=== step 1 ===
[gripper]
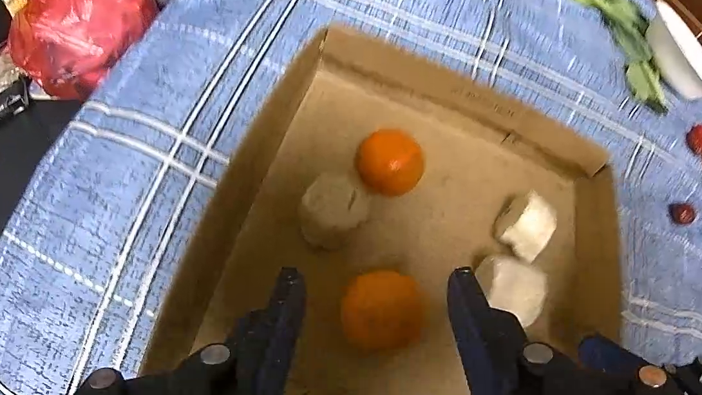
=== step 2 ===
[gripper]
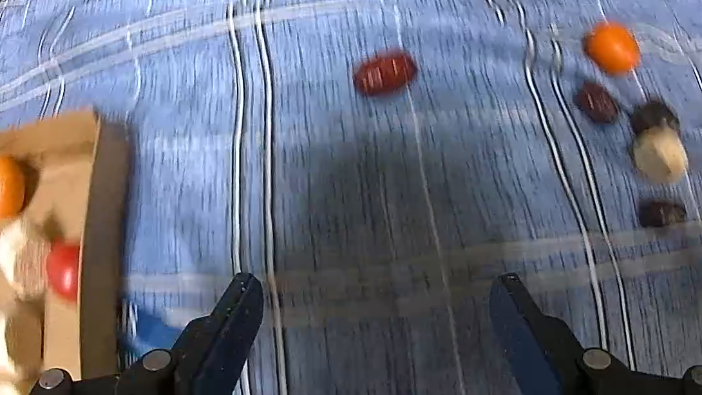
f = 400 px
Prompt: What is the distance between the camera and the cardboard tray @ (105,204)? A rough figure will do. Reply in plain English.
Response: From the viewpoint of this photo, the cardboard tray @ (105,204) is 148mm away.

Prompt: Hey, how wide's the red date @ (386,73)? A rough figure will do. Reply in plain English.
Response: From the image, the width of the red date @ (386,73) is estimated at 22mm.

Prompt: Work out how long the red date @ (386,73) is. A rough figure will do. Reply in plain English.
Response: The overall length of the red date @ (386,73) works out to 33mm.

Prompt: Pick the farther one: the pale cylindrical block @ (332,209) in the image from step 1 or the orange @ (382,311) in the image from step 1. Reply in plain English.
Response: For the pale cylindrical block @ (332,209) in the image from step 1 versus the orange @ (382,311) in the image from step 1, the deeper object is the pale cylindrical block.

